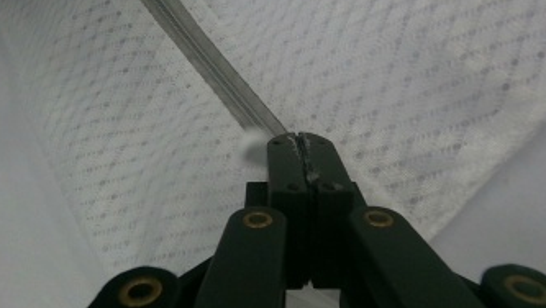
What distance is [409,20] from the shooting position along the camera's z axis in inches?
4.85

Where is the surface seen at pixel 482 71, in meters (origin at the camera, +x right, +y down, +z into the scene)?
(0.066, -0.026, 0.111)

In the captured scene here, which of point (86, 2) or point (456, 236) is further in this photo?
point (86, 2)

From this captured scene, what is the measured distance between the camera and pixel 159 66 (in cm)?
14.9

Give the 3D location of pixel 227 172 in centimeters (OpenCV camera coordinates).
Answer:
(-1.5, 0.6, 12.0)

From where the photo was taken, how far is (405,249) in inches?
2.29

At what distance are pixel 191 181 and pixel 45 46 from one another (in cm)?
11.5

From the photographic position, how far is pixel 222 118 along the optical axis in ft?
0.441

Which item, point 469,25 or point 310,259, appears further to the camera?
point 469,25

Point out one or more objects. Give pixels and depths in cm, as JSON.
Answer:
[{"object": "zipper track", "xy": [200, 46], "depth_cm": 14.8}]

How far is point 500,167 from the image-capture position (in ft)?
0.335

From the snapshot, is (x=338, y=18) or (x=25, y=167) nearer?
(x=338, y=18)

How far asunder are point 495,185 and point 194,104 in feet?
0.349

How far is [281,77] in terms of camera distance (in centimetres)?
13.3

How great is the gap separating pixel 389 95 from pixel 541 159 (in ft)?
0.154

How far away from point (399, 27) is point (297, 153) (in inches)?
2.69

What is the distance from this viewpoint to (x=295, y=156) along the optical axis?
87 millimetres

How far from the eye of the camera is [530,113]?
0.339ft
